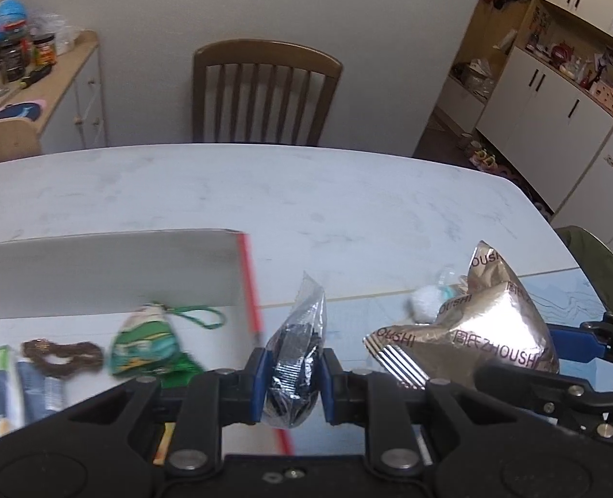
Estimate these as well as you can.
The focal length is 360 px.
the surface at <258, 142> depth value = 117.9 centimeters
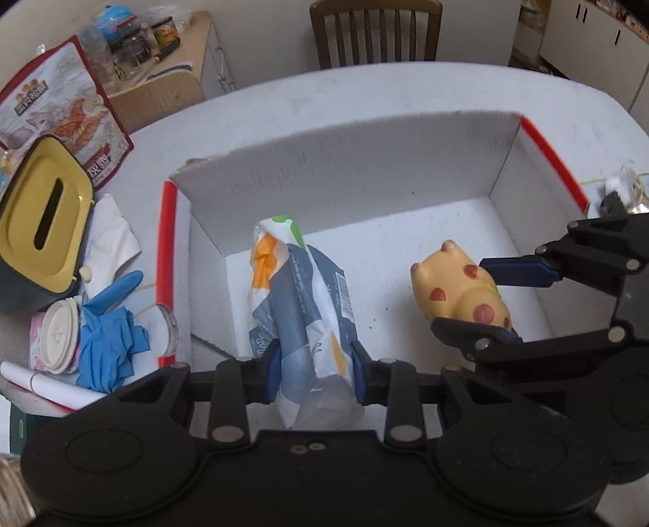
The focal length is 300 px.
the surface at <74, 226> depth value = 28.0 centimeters
